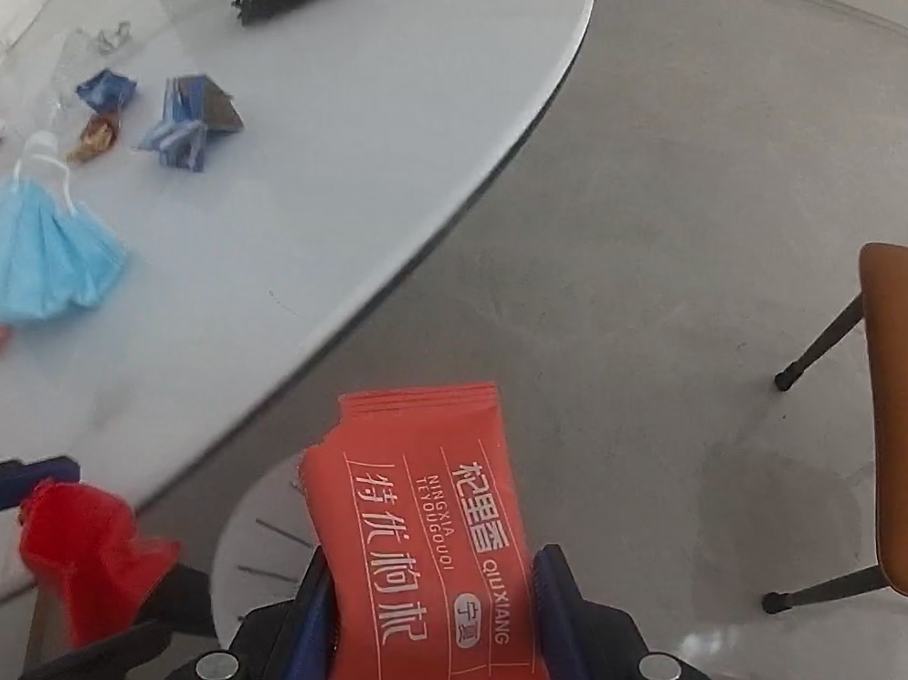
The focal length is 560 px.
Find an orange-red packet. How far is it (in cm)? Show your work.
Location: (429, 569)
Edges: (332, 574), (532, 554)
Apparent span = sqrt((532 - 332)**2 + (574 - 554)**2) = 201 px
True span ~ 4.0 cm
Distance from the camera = focal length * true span / apparent span = 560 * 4.0 / 201 = 11.1 cm
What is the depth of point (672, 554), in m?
0.86
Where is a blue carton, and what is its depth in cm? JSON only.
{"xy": [192, 121], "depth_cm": 27.9}
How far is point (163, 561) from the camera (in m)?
0.17
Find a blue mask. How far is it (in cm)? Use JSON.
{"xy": [36, 267], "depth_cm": 24.2}
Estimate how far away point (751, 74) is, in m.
1.22
